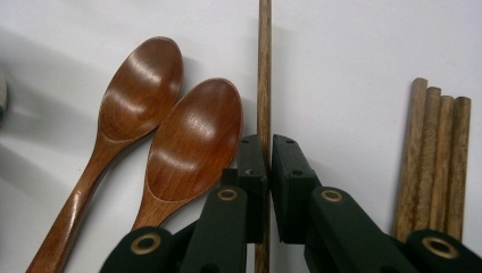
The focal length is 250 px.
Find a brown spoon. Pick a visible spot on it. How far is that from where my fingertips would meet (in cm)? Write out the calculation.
Where the fingertips would meet: at (260, 151), depth ≈ 11.2 cm
Brown spoon: at (194, 142), depth ≈ 12.1 cm
Ahead = object depth - fingertip depth = 12.1 - 11.2 = 0.9 cm
Right of the fingertips ≈ -3.1 cm
Down from the fingertips ≈ -0.3 cm
Distance = √(ahead² + right² + down²) = √(0.9² + (-3.1)² + (-0.3)²) = 3.2 cm
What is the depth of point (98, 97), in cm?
15.1
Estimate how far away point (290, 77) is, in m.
0.152
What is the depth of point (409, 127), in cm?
13.0
